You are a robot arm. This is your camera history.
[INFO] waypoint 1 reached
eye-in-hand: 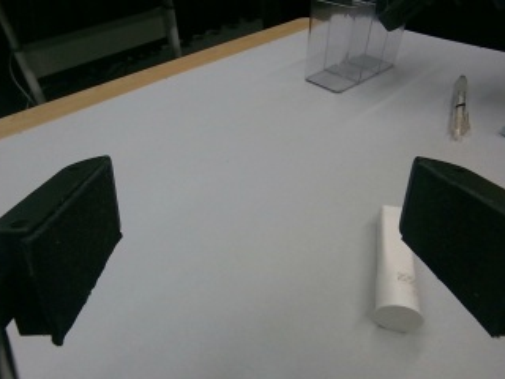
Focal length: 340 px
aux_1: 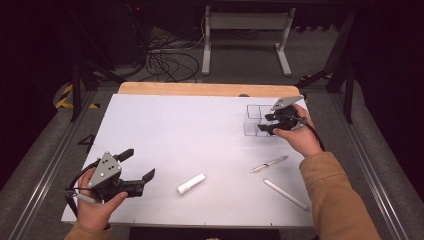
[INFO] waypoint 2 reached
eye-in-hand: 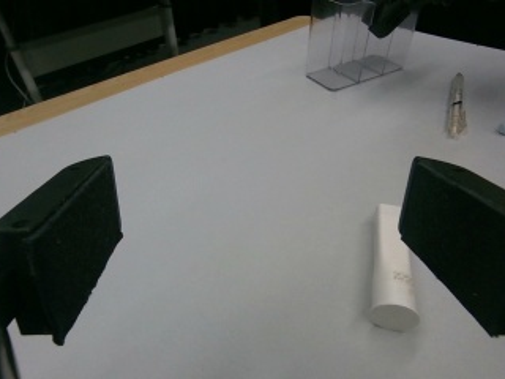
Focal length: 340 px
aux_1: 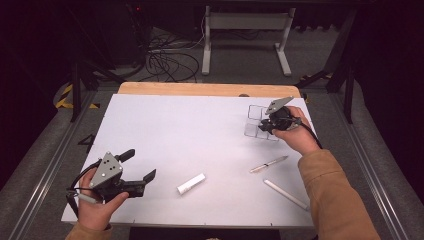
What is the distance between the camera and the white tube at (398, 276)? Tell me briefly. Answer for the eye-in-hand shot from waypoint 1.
The white tube at (398, 276) sits about 0.213 m away.

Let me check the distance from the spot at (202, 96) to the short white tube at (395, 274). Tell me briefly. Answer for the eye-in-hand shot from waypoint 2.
Roughly 0.323 m in a straight line.

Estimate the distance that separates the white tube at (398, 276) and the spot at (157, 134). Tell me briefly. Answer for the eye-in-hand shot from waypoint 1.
I get 0.284 m.

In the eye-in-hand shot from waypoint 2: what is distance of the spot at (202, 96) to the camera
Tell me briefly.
0.441 m, roughly.

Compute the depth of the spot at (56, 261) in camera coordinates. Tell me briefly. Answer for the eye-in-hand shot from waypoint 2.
It's roughly 0.065 m from the lens.

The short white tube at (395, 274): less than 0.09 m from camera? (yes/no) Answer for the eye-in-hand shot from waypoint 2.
no

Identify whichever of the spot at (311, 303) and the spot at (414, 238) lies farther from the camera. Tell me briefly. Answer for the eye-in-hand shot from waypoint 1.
That would be the spot at (311, 303).

